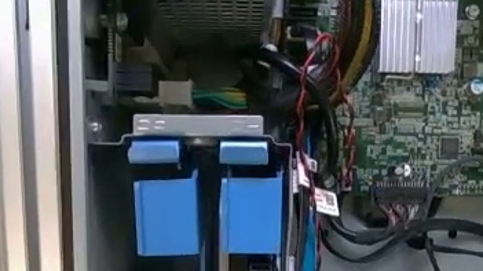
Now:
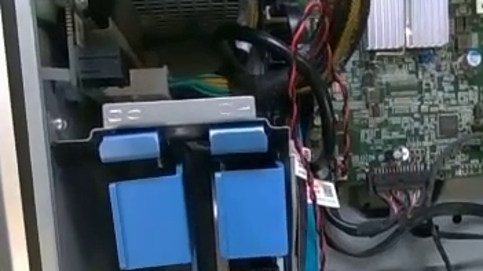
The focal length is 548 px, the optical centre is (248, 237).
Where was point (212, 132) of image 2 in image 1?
[223, 145]
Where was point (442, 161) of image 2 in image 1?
[441, 180]
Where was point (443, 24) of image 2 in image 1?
[450, 53]
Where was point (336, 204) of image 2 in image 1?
[336, 212]
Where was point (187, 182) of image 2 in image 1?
[201, 184]
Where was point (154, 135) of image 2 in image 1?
[175, 143]
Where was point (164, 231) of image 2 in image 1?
[177, 225]
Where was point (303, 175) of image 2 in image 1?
[307, 184]
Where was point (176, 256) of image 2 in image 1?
[186, 248]
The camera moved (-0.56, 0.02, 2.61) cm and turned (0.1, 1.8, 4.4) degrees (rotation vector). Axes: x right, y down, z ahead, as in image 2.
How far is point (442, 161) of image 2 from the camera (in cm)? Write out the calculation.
Match in image 1: (441, 180)
Lens distortion: small
Without the rotation = (441, 180) rotated by (-0.1, -1.8, -4.4) degrees = (417, 168)
Shift in x = 417 − 442 = -25 px
Pixels from centre = 417 − 248 = 169 px
Depth = (focal length × move right − pixels from centre × move ahead) / shift = (548 × (-0.56) − 169 × 2.61) / (-25) = (-306.88 − 441.09) / (-25) = -747.97 / (-25) = 29.9 cm
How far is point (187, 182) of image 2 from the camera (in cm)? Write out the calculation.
Match in image 1: (201, 184)
Lens distortion: small
Without the rotation = (201, 184) rotated by (-0.1, -1.8, -4.4) degrees = (180, 189)
Shift in x = 180 − 187 = -7 px, too small to triangulate
Depth by eye ≈ 16.9 cm
